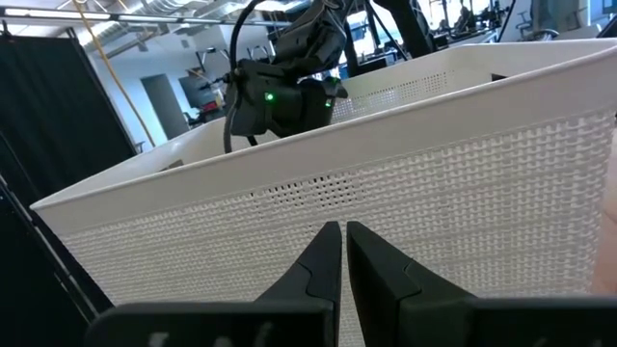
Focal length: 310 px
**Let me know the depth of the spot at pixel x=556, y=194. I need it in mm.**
150 millimeters

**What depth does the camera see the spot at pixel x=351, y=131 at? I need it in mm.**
149 millimeters

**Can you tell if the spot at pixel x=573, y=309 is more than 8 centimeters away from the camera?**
No

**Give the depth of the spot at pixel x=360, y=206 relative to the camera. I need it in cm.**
16.9 centimeters

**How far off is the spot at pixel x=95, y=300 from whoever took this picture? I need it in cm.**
167.4 centimeters

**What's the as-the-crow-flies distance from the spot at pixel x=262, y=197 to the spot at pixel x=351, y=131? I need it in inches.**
2.6 inches

